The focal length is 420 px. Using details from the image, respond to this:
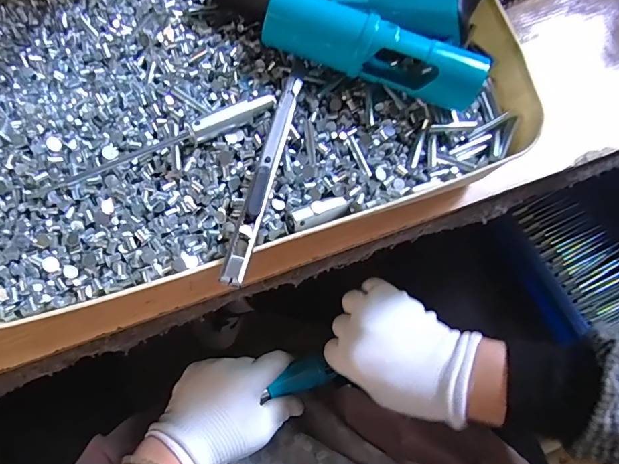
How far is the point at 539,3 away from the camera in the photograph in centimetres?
35.9

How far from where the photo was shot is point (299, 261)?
0.253 m

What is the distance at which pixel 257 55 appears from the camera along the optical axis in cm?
26.7

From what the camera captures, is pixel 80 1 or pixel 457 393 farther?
pixel 457 393

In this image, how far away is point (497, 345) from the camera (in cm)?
31.1

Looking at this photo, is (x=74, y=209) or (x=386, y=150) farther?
(x=386, y=150)

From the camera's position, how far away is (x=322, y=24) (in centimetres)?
23.4

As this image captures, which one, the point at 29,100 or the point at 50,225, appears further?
the point at 29,100

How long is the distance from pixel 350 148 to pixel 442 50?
66 millimetres

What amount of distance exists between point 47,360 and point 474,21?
12.74 inches

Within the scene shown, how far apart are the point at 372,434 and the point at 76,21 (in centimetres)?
38.8

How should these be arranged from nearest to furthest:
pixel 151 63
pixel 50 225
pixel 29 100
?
pixel 50 225, pixel 29 100, pixel 151 63

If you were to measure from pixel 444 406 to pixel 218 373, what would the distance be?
0.175m

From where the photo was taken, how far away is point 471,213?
0.300 meters

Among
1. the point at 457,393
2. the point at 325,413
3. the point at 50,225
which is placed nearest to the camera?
the point at 50,225

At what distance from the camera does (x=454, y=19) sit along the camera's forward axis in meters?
0.249

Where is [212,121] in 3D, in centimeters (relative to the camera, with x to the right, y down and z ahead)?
(-5.2, -5.6, 21.7)

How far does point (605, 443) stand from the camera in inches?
10.54

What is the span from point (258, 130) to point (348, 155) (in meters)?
0.052

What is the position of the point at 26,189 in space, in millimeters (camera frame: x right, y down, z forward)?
(-142, -21, 194)

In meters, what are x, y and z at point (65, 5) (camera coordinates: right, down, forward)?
(-0.153, -0.140, 0.255)

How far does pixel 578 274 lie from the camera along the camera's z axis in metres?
0.565

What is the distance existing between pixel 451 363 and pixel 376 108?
18.3 centimetres
